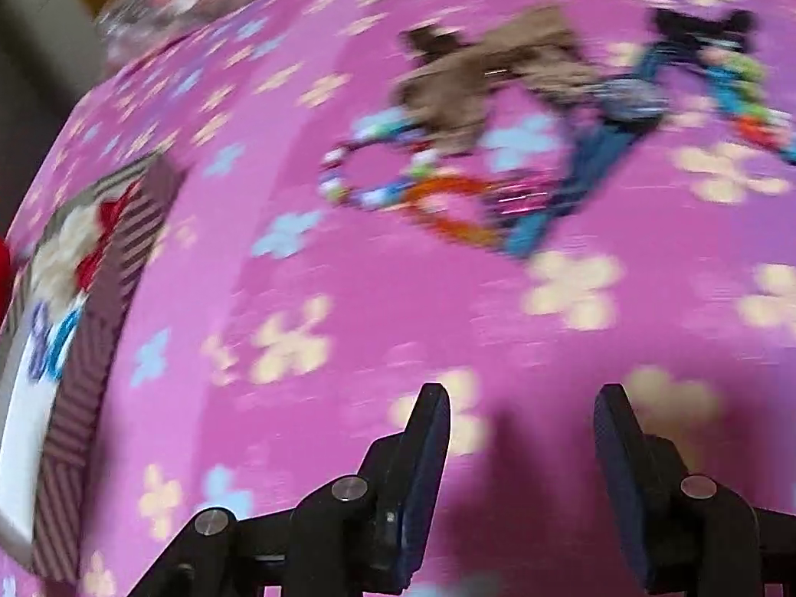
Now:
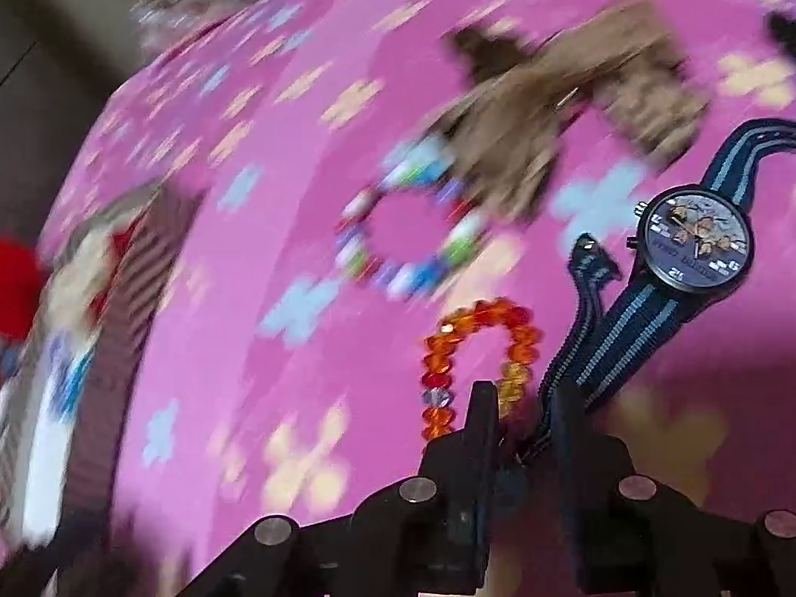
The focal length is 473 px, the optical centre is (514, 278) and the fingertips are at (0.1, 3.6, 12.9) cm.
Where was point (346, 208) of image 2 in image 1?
[324, 158]
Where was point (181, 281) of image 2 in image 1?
[170, 236]
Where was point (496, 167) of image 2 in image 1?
[444, 123]
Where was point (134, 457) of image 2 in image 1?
[124, 382]
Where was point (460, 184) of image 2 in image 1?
[416, 134]
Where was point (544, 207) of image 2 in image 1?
[480, 145]
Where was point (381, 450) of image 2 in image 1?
[360, 317]
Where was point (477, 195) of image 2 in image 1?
[430, 140]
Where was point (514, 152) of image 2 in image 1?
[458, 112]
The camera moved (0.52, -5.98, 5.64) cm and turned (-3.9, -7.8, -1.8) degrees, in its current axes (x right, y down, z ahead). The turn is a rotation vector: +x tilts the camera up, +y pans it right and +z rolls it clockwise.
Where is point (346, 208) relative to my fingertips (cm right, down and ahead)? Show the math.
Match in image 1: (324, 158)
Lens distortion: too large to triangulate
Depth ≈ 21.1 cm
Right of the camera ≈ -7.9 cm
Down from the camera ≈ -3.3 cm
Offset = (right, down, depth) − fingertips = (-7.9, -3.3, 21.1) − (0.1, 3.6, 12.9) = (-8.0, -6.9, 8.2) cm
Between the fingers? no
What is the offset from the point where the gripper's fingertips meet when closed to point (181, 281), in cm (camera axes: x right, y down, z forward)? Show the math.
Match in image 1: (170, 236)
Lens distortion: too large to triangulate
Depth ≈ 25.0 cm
Right of the camera ≈ -21.4 cm
Down from the camera ≈ 0.2 cm
Offset = (right, down, depth) − fingertips = (-21.4, 0.2, 25.0) − (0.1, 3.6, 12.9) = (-21.5, -3.4, 12.1) cm
Between the fingers? no
